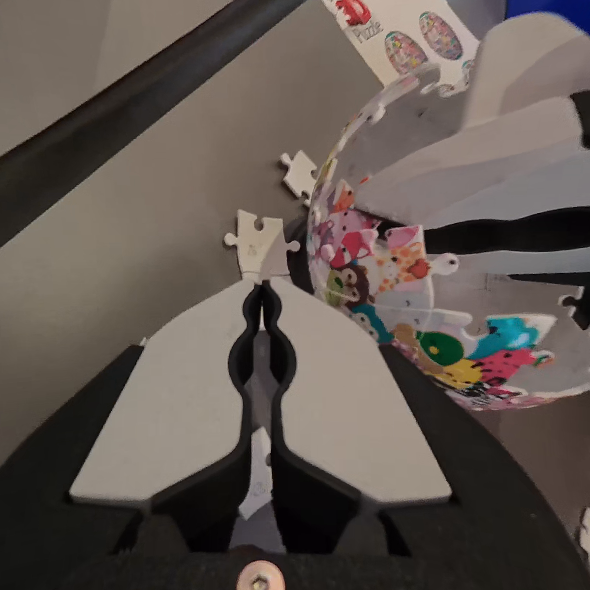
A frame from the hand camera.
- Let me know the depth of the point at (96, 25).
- 17.6 centimeters.
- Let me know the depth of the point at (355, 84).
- 26.3 centimeters.
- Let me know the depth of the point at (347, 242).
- 13.2 centimeters.
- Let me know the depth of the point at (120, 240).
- 15.6 centimeters.
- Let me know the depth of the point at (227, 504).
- 7.0 centimeters.
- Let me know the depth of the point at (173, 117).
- 18.4 centimeters.
